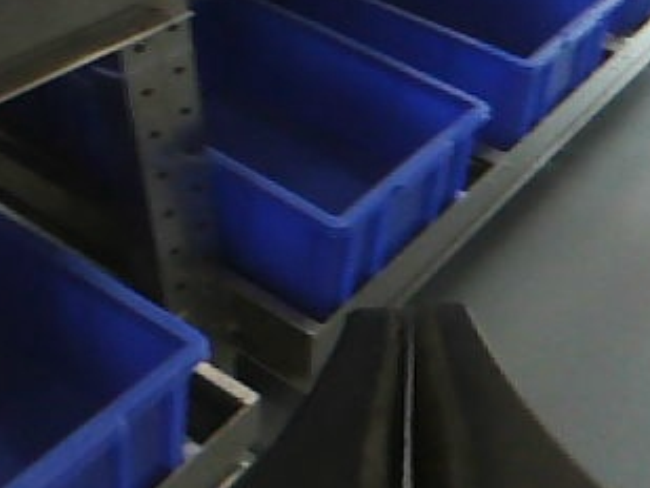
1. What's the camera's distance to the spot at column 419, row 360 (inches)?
4.2in
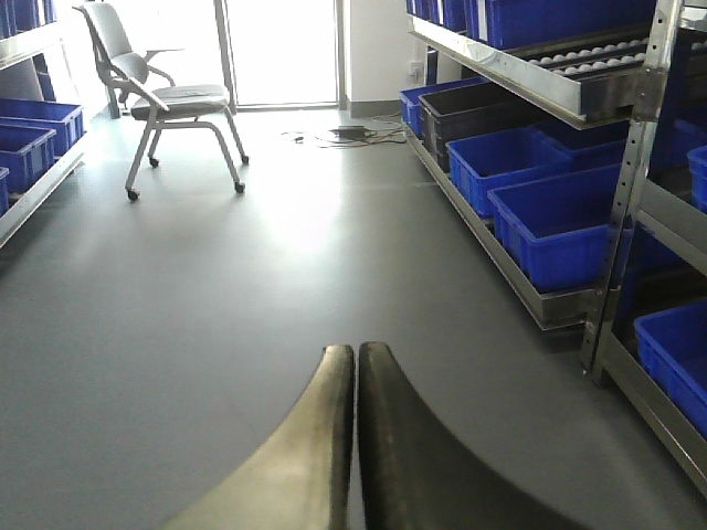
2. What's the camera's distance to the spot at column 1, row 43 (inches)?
84.9in
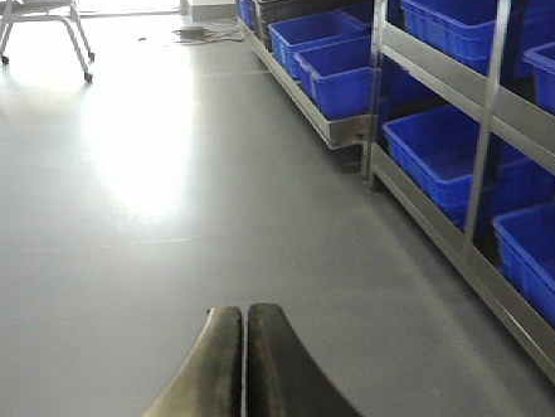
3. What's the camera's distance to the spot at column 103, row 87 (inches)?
127.9in
